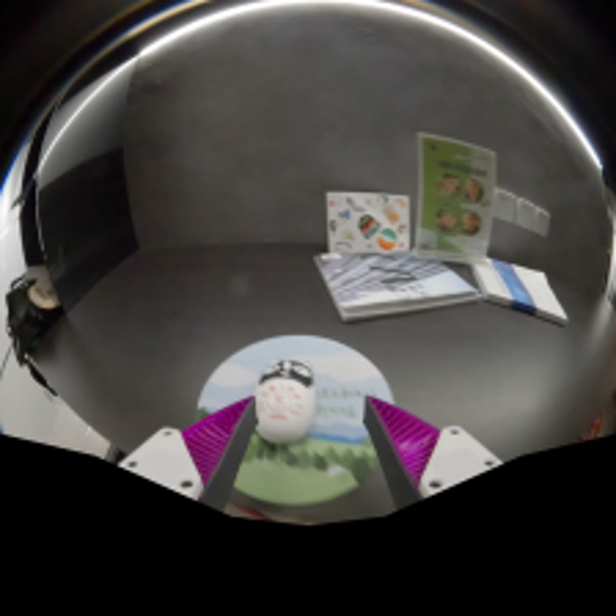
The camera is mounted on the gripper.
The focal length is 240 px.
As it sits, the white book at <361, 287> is 2.4 cm tall.
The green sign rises 30.4 cm from the tabletop.
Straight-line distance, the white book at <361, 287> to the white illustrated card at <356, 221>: 21.0 cm.
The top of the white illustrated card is 13.7 cm above the tabletop.
